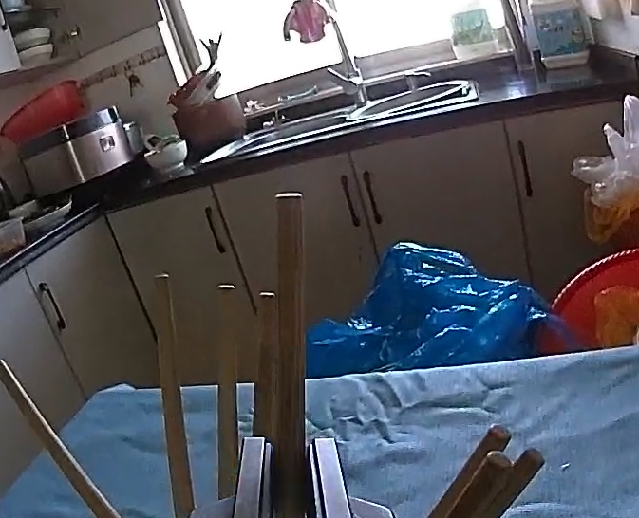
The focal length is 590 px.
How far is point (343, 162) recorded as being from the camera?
1375mm

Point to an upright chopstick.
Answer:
[287, 312]

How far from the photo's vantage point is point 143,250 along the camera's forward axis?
5.298 feet

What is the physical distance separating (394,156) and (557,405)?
100.0 cm

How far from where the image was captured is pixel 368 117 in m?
1.437

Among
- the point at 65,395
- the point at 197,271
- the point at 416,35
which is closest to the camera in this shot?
the point at 65,395

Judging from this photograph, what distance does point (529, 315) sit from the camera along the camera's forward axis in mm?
685

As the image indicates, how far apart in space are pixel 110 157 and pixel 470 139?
0.992m

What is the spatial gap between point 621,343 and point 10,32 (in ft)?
6.172

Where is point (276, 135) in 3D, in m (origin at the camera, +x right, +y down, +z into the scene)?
(-0.117, -0.350, 1.620)

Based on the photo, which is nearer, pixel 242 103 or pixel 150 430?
pixel 150 430

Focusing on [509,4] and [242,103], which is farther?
[242,103]

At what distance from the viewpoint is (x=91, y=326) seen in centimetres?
147.2

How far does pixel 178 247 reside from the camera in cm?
157.8

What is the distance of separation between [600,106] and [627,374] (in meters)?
0.959

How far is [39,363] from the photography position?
126.3cm

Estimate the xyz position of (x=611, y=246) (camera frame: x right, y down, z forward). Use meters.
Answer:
(0.590, -0.034, 1.072)

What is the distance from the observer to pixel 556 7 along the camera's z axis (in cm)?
146.2
